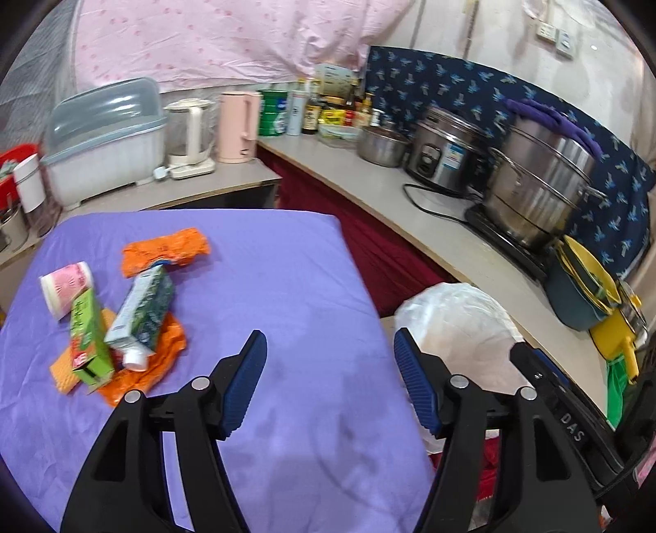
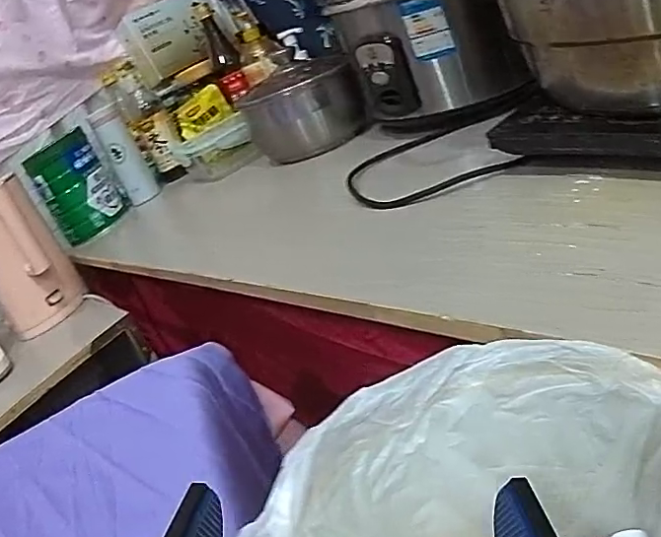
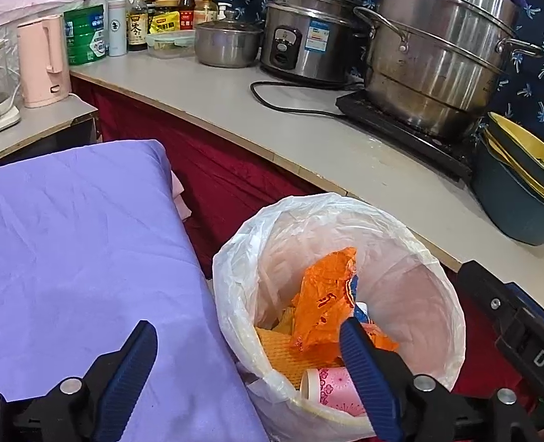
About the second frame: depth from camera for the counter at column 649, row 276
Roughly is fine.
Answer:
About 0.34 m.
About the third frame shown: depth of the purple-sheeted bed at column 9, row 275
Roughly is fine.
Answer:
Approximately 0.23 m.
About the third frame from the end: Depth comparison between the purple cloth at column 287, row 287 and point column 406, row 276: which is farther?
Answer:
Point column 406, row 276 lies farther out.
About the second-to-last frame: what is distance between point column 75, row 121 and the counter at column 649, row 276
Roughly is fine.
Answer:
roughly 1.08 m
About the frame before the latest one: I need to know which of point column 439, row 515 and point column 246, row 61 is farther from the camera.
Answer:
Point column 246, row 61, by depth.
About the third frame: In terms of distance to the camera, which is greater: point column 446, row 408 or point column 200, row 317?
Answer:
Point column 200, row 317 is the more distant one.
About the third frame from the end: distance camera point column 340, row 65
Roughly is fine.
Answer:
0.93 m.
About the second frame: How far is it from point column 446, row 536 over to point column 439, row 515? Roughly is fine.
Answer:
Roughly 0.02 m in a straight line.
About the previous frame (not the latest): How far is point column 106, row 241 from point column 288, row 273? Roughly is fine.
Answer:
I get 0.52 m.
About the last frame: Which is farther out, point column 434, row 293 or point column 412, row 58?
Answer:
Point column 412, row 58 is further away.
